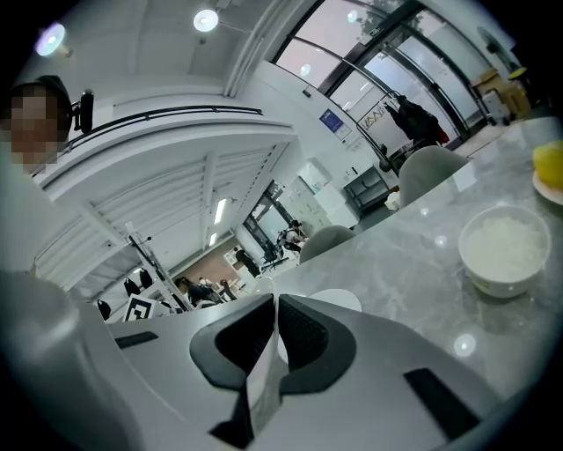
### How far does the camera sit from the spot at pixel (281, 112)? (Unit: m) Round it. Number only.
2.6

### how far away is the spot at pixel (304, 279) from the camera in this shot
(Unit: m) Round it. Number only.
0.4

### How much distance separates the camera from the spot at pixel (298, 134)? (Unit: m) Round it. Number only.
2.7

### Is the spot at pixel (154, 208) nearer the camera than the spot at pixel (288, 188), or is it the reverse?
spot at pixel (154, 208)

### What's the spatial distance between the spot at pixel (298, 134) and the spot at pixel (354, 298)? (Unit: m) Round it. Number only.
3.4

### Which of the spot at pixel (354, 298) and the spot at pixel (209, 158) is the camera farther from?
spot at pixel (209, 158)

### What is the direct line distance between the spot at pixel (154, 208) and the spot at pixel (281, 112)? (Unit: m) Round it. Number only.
3.5

